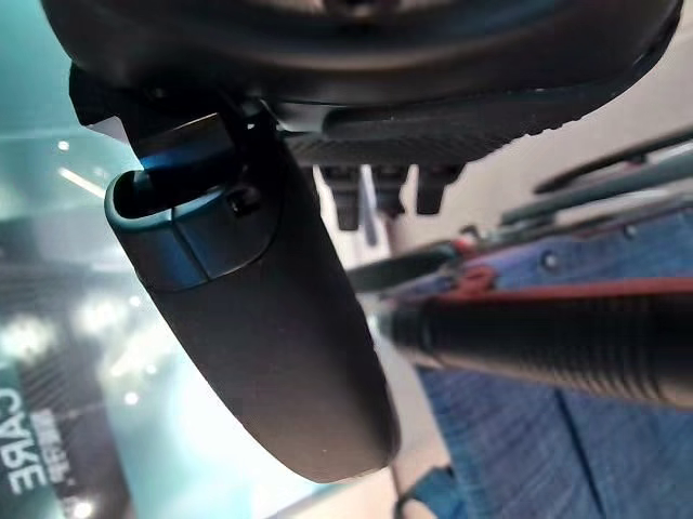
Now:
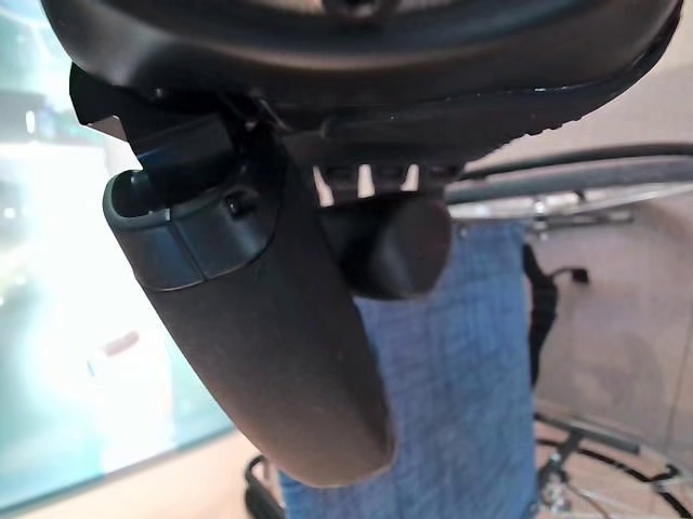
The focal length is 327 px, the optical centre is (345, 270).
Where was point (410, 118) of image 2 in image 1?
on the gripper
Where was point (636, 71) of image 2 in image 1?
on the gripper
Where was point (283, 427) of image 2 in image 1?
on the gripper
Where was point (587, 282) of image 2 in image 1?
out of view
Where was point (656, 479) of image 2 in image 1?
out of view
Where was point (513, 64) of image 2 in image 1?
on the gripper
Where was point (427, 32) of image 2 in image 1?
on the gripper
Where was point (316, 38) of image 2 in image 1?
on the gripper
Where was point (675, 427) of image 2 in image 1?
out of view
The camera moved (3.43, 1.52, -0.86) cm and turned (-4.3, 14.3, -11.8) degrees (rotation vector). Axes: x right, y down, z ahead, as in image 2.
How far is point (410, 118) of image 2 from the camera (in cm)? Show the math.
Same point in image 1: it moves with the camera, so can't triangulate
Estimated depth ≈ 5.8 cm
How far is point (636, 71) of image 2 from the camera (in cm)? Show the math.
Same point in image 1: it moves with the camera, so can't triangulate
Estimated depth ≈ 5.9 cm
